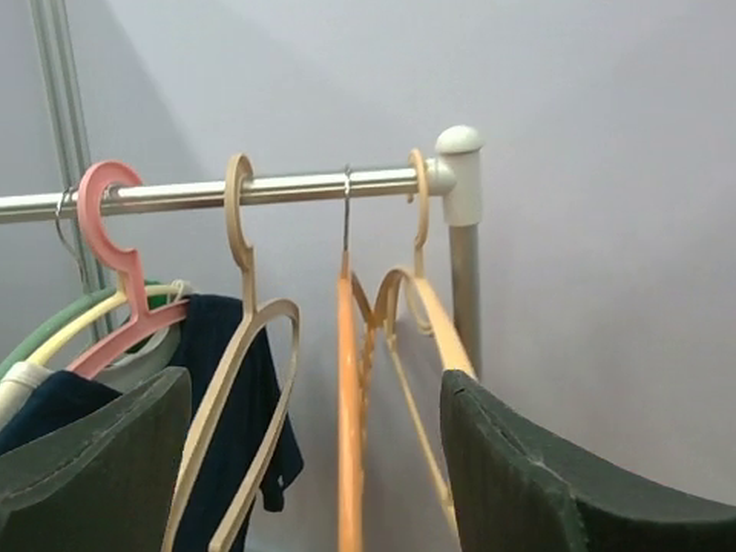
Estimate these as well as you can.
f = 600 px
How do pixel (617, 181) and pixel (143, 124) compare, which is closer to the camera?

pixel (617, 181)

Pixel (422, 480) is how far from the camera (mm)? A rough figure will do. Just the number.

682

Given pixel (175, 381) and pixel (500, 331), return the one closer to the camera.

pixel (175, 381)

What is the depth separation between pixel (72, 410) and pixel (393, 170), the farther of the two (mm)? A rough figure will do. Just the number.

58

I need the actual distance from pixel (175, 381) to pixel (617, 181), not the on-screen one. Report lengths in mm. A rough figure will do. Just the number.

473

